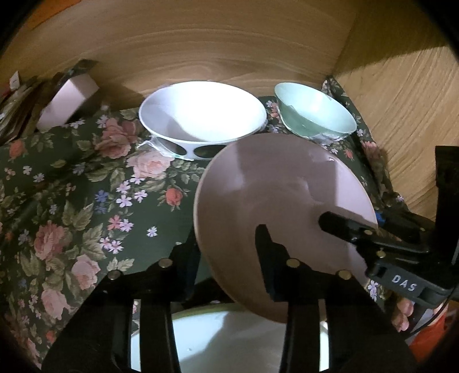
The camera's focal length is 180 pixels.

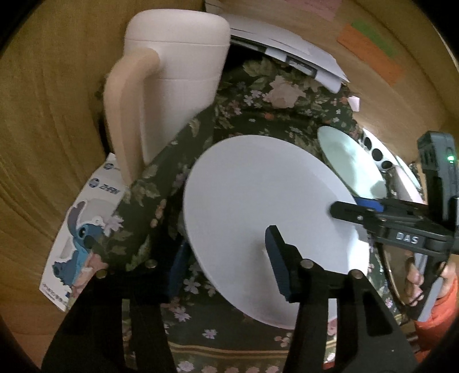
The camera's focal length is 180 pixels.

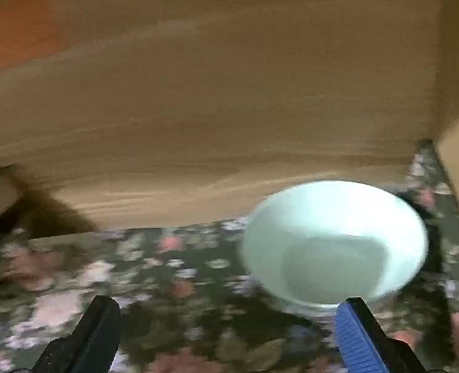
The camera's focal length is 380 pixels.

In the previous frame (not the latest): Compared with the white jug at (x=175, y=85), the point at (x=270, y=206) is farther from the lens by 6.3 cm.
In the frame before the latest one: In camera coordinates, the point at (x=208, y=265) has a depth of 9.4 cm.
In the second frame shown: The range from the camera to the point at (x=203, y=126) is 12.8 cm.
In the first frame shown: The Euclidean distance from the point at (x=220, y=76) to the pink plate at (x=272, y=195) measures 19.7 cm.
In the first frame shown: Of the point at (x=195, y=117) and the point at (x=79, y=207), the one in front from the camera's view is the point at (x=79, y=207).
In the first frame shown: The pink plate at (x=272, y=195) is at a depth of 15.8 cm.
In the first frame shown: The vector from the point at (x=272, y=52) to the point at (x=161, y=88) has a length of 18.1 cm.
